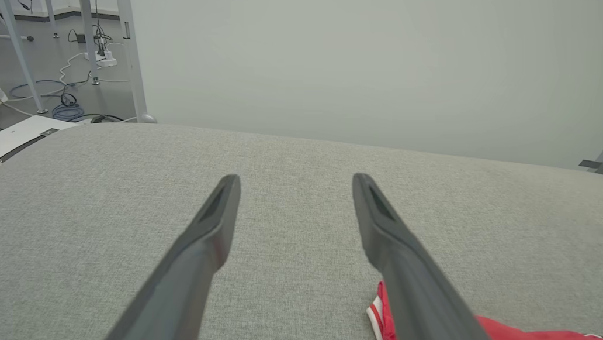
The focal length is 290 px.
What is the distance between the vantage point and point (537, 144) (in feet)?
2.413

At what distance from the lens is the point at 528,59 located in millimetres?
608

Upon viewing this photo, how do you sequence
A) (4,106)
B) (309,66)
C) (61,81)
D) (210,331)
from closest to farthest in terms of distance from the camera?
(210,331)
(309,66)
(4,106)
(61,81)

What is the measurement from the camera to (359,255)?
275 millimetres

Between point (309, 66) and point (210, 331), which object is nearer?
point (210, 331)

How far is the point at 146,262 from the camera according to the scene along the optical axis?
23.7cm

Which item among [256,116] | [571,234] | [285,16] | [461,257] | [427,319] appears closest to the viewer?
[427,319]

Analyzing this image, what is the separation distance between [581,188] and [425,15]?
16.02 inches

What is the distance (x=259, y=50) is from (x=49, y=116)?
1.073 m

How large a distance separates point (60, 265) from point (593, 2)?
3.035 feet

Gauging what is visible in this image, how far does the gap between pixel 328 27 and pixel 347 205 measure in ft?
1.348

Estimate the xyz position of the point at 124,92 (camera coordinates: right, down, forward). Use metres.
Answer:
(-0.885, -0.388, 1.355)

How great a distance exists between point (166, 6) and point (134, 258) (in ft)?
1.740

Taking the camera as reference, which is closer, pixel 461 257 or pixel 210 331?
pixel 210 331

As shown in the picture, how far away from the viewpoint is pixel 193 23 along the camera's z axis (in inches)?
22.32

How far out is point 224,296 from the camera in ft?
0.738

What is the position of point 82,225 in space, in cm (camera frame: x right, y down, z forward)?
(-21.0, 5.3, 25.7)

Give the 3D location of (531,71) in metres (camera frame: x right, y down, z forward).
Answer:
(0.499, -0.214, 0.624)

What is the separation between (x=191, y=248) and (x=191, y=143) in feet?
1.188

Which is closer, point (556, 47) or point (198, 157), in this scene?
point (198, 157)

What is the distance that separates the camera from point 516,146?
737 millimetres

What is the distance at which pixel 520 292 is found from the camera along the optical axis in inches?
10.62

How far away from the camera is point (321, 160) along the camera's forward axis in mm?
409
